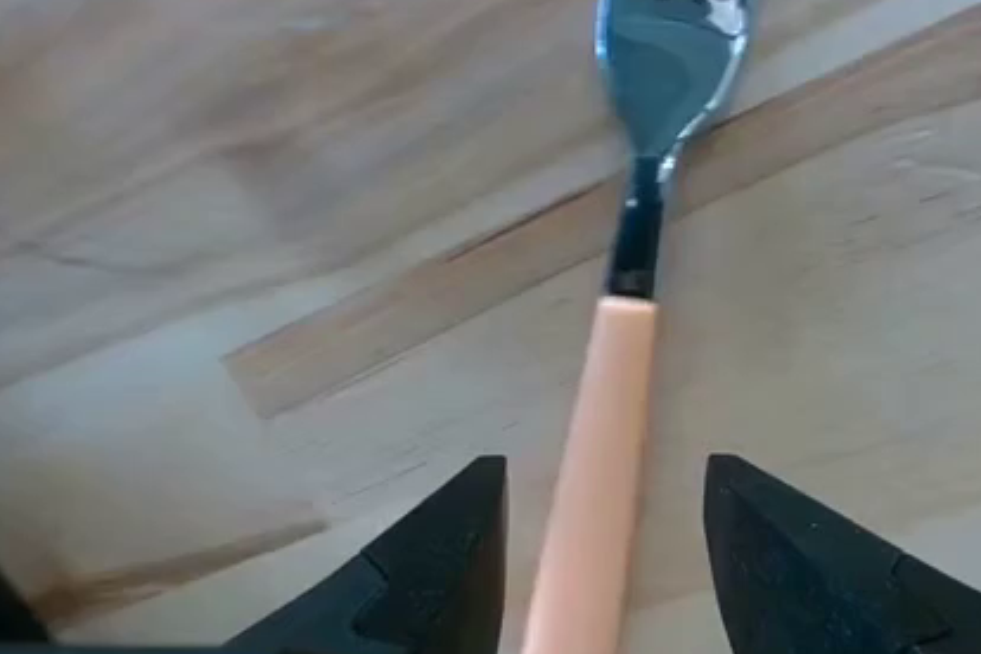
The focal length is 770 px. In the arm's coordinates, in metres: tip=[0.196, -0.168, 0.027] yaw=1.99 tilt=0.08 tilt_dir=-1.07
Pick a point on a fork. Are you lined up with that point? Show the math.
Fork: pixel (617, 330)
Going straight down, the gripper lands at: (616, 400)
Error right in the image ≈ -0.001 m
Error up in the image ≈ 0.013 m
Image right, in the arm's axes = (cos(yaw), sin(yaw)) = (cos(1.99), sin(1.99)) = (-0.407, 0.913)
Image up, in the arm's axes = (-sin(yaw), cos(yaw)) = (-0.913, -0.407)
Move = error right × image right + error up × image up = -0.001 × (-0.407, 0.913) + 0.013 × (-0.913, -0.407) = (-0.011, -0.006) m
New position = tip + move = (0.196, -0.168) + (-0.011, -0.006) = (0.185, -0.174) m
Distance to move = √((-0.011)² + (-0.006)²) = 0.013 m
Lined up (within 0.02 m)? 0.013 < 0.02, so yes
